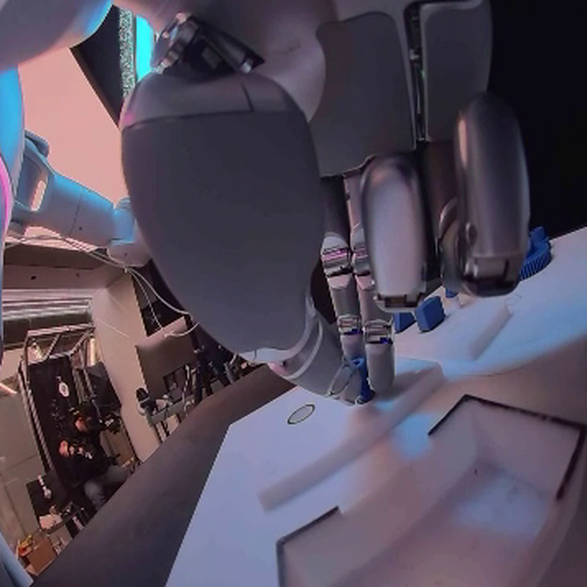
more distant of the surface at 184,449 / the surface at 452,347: the surface at 184,449
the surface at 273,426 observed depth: 0.16 m
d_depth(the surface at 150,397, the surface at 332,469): 1.23 m
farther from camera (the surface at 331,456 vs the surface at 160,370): the surface at 160,370
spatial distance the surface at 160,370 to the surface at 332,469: 1.65 m
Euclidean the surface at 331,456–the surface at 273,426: 0.09 m
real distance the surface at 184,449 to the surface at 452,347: 0.31 m
